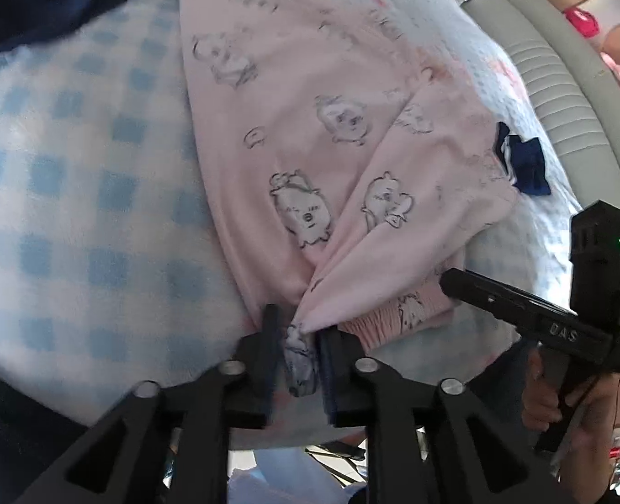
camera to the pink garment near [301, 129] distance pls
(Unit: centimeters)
About 14 centimeters.
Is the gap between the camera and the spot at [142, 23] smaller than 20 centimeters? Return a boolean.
True
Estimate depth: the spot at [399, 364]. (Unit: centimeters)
About 16 centimeters.
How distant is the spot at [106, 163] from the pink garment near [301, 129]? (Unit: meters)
About 0.10 meters.
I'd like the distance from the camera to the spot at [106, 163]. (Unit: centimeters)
About 8 centimeters.
